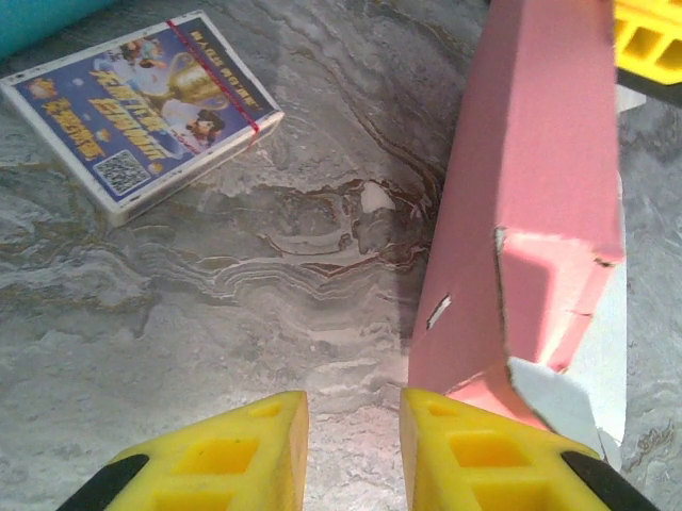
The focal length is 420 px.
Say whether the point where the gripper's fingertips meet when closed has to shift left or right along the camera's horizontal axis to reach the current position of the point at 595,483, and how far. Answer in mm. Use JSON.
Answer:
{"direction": "right", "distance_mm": 32}

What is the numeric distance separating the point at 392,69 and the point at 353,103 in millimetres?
46

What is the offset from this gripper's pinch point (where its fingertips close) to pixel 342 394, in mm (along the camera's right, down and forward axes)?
(-3, 29, 100)

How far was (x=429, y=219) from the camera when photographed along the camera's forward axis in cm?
24.7

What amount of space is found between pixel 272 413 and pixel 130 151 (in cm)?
12.4

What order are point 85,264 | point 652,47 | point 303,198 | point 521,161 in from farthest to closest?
point 303,198, point 85,264, point 652,47, point 521,161

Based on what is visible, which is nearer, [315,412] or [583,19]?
[583,19]

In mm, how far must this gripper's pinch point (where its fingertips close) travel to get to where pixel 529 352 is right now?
42

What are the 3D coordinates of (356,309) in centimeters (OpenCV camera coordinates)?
(0.5, 2.6, 20.8)

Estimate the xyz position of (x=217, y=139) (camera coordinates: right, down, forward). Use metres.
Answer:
(-0.054, -0.049, 0.175)

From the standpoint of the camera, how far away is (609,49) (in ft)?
0.382

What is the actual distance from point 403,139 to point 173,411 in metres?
0.190

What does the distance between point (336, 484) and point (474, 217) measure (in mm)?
133

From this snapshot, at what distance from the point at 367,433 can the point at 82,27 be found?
0.220 meters

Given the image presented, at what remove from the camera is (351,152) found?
0.231 meters

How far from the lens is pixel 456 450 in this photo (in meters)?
0.070

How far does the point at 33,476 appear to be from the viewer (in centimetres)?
13.5

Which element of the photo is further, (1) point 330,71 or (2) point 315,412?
(1) point 330,71

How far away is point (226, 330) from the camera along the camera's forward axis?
0.176 m

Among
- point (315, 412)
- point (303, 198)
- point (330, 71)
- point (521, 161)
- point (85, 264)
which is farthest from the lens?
point (330, 71)

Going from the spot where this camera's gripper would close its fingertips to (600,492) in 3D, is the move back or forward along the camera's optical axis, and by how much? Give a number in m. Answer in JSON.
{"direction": "back", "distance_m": 0.039}

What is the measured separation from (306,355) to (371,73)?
17.3cm

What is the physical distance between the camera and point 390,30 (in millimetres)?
273

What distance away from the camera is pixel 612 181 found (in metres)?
0.098

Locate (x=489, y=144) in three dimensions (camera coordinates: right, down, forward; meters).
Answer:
(0.041, -0.032, 0.120)

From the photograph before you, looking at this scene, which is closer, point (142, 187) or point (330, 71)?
point (142, 187)

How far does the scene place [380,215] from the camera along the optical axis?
230 mm
